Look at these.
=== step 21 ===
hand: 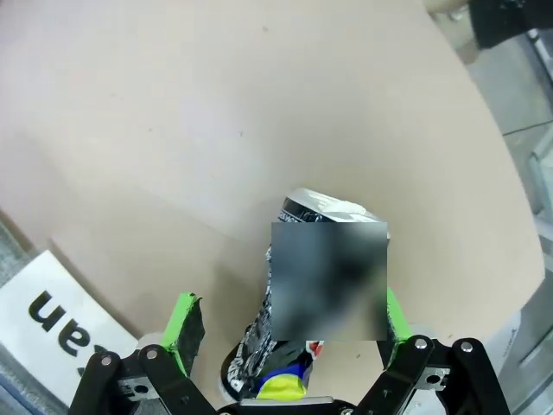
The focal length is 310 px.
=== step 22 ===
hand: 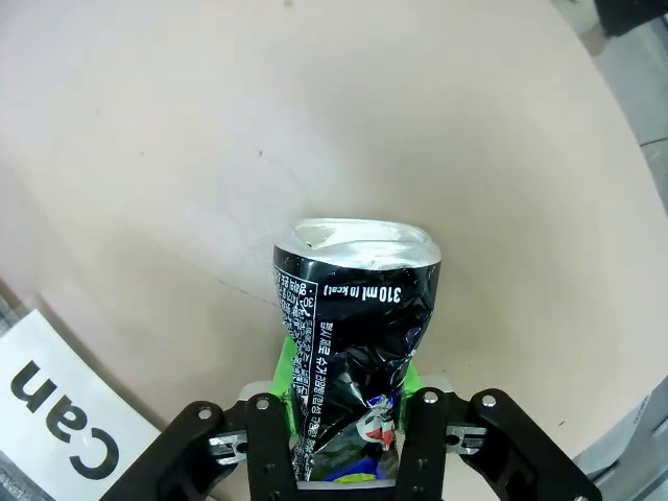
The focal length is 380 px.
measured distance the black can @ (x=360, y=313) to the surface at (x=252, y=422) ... 1.7 in
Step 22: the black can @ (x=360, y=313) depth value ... 4.1 in
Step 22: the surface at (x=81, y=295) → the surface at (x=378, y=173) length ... 6.3 in
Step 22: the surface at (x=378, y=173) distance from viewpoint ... 5.9 in
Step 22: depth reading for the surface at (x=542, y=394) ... 7.1 in
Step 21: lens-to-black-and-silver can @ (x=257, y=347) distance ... 6.2 in
